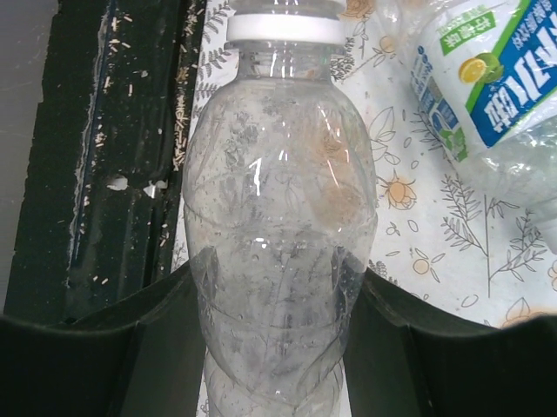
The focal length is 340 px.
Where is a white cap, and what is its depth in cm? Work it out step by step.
Location: (289, 28)
Endpoints: (228, 27), (344, 31)
Apparent size = sqrt((344 - 228)^2 + (31 - 27)^2) = 116 px
Actual size ≈ 2.9 cm
Distance = focal length * actual size / apparent size = 340 * 2.9 / 116 = 8.5 cm
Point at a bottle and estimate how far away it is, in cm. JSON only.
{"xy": [281, 199], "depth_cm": 8.0}
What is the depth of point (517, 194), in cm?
16.9
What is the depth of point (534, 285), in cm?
19.7
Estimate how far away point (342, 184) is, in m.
0.082
